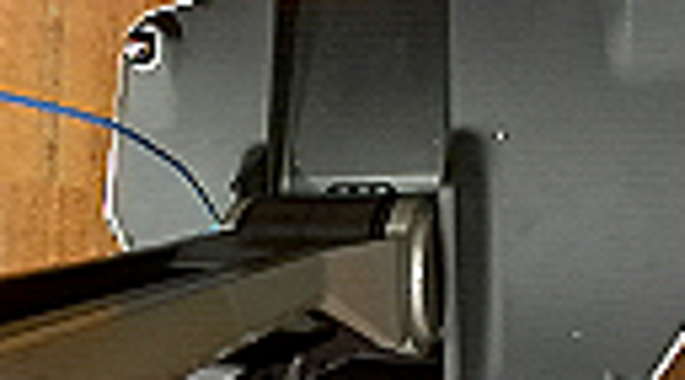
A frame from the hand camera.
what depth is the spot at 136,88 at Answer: approx. 58.5 cm
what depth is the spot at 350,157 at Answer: approx. 48.7 cm
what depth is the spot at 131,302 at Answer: approx. 16.7 cm
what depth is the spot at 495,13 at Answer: approx. 40.2 cm
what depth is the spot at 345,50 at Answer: approx. 50.8 cm
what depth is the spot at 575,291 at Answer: approx. 35.9 cm
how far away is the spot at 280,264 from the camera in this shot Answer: approx. 24.0 cm
